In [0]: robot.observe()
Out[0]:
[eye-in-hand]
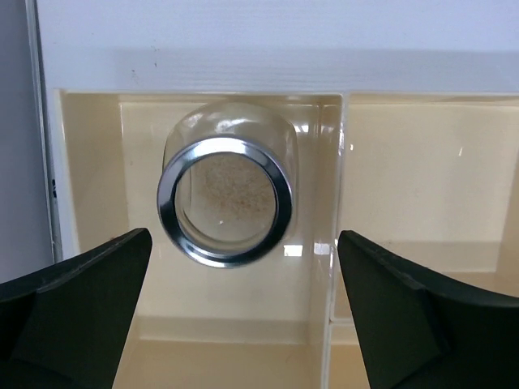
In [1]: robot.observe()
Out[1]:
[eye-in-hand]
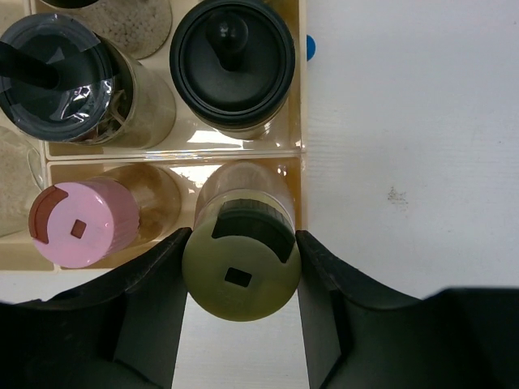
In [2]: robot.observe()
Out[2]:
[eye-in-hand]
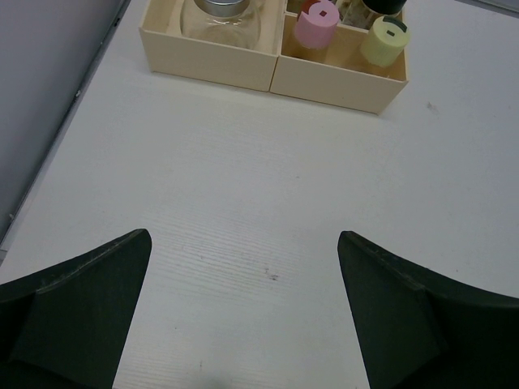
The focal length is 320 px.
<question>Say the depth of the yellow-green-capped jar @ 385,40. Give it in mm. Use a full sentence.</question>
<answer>From the look of it, the yellow-green-capped jar @ 385,40 is 355mm from the camera.</answer>
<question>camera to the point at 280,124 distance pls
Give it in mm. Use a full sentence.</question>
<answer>The point at 280,124 has a depth from the camera of 425mm.</answer>
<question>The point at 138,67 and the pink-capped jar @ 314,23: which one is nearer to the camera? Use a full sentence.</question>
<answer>Of the pink-capped jar @ 314,23 and the point at 138,67, the one nearer the lens is the pink-capped jar @ 314,23.</answer>
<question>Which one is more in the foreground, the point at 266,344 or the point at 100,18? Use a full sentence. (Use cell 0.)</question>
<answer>Depth-wise, of the point at 266,344 and the point at 100,18, the nearer is the point at 100,18.</answer>
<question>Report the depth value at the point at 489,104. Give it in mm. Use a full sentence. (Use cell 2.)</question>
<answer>The estimated depth of the point at 489,104 from the camera is 481mm.</answer>
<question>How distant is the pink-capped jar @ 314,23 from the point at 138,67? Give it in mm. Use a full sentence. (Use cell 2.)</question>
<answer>The vector from the point at 138,67 to the pink-capped jar @ 314,23 has a length of 240mm.</answer>
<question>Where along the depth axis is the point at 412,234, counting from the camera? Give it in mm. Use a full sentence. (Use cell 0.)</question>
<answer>Looking through the camera, the point at 412,234 is about 267mm away.</answer>
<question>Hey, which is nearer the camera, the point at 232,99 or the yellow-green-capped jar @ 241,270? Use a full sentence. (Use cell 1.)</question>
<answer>Out of the point at 232,99 and the yellow-green-capped jar @ 241,270, closest to the camera is the yellow-green-capped jar @ 241,270.</answer>
